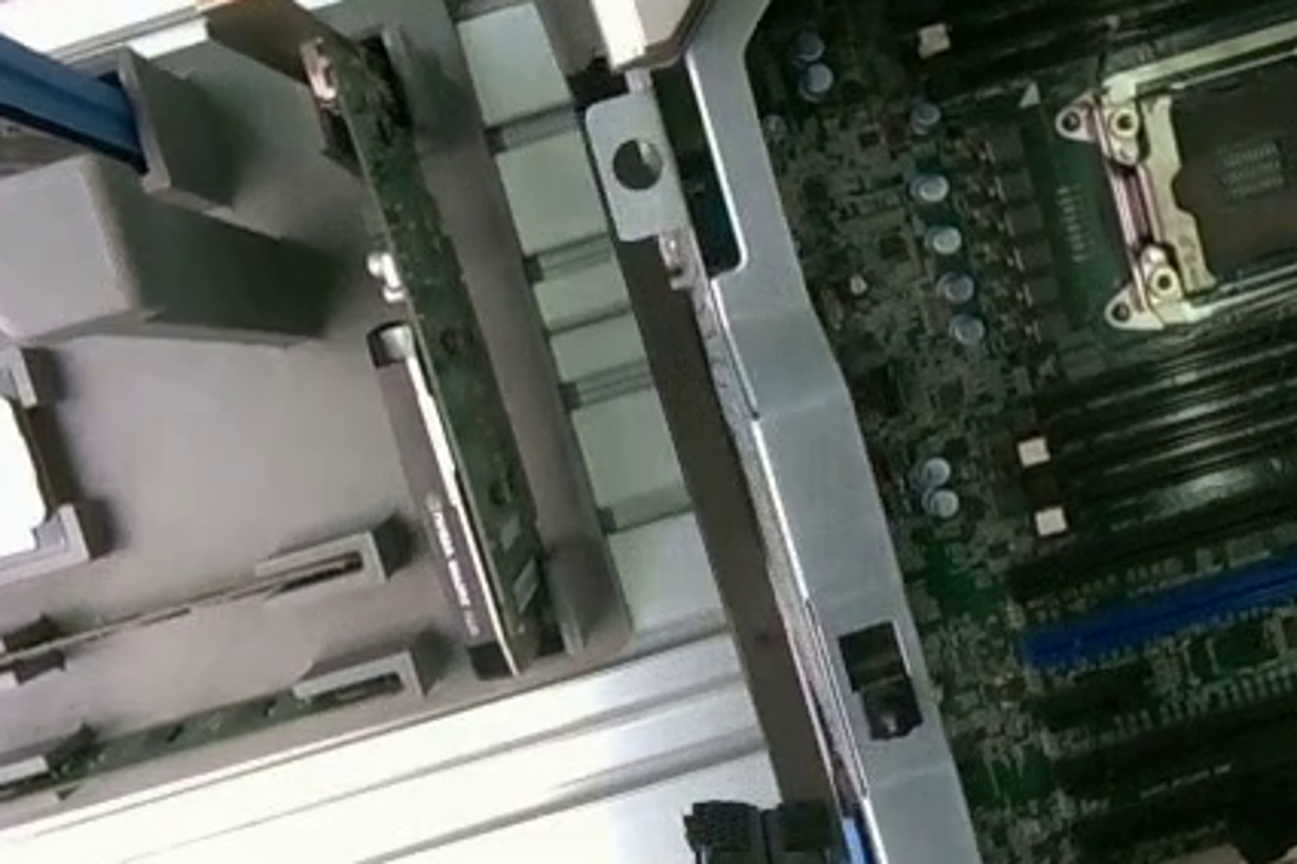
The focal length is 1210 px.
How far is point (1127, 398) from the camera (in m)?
0.349
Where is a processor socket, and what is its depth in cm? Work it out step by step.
Pixel: (1261, 187)
Edge pixels: (1220, 41), (1283, 299)
Size in the image = sqrt((1283 - 1220)^2 + (299 - 41)^2) = 266 px
Actual size ≈ 7.6 cm
Depth = focal length * actual size / size in the image = 1210 * 7.6 / 266 = 34.6 cm
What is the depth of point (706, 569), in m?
0.370
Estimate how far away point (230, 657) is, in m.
0.361
